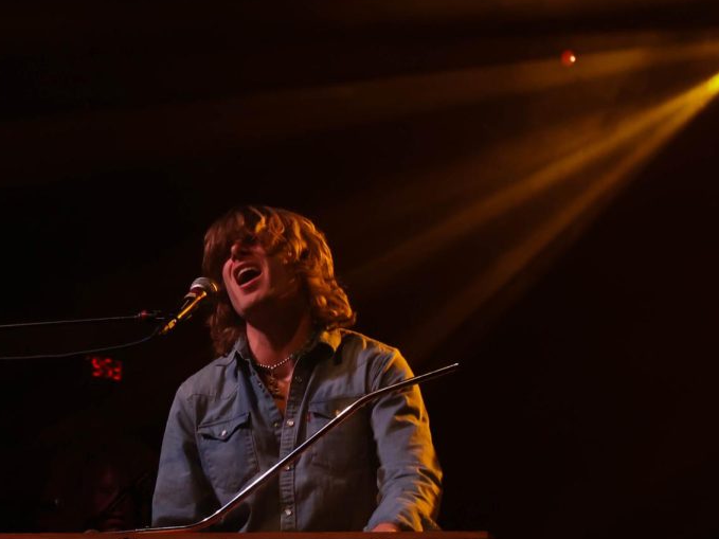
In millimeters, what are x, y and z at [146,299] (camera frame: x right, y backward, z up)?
(-1212, -6257, -169)

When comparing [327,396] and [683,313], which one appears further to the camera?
[683,313]

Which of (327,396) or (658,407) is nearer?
(327,396)

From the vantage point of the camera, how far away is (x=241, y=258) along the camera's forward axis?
2.85 meters

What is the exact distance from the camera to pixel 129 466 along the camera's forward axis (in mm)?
6014

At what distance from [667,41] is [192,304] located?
4.12 meters

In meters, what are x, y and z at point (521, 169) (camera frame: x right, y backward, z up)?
(0.88, -6.14, 0.54)

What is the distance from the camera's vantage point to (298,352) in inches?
110

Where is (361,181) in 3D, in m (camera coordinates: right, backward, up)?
(0.01, -6.06, 0.48)

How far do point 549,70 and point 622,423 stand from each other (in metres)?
1.88

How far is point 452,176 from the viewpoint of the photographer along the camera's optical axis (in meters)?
6.10

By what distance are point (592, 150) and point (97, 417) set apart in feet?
10.4

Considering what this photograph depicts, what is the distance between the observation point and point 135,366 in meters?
6.50

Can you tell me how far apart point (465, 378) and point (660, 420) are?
3.38 ft

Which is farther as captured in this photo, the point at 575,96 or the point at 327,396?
the point at 575,96

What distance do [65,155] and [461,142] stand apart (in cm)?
208

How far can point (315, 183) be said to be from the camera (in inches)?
238

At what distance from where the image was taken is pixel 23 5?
187 inches

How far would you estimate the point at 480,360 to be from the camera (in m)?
6.24

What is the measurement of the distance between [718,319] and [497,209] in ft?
4.18

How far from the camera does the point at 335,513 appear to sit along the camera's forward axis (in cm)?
256
